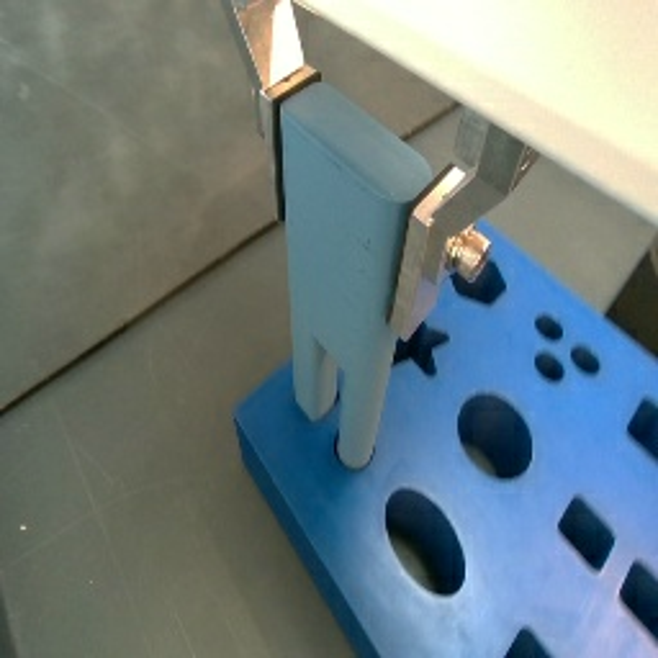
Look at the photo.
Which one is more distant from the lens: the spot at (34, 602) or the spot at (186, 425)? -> The spot at (186, 425).
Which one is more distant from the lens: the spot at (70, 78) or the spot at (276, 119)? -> The spot at (70, 78).
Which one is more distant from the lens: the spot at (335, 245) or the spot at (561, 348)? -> The spot at (561, 348).
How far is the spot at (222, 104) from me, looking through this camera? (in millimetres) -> 349 mm.
